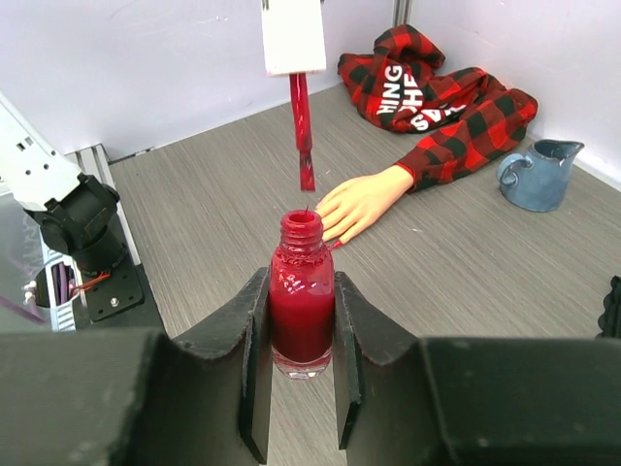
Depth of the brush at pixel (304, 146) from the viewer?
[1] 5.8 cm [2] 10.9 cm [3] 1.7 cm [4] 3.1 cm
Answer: [2]
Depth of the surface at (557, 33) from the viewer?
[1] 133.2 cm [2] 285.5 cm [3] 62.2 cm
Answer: [3]
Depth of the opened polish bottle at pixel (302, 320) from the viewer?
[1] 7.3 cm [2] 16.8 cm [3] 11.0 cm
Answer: [3]
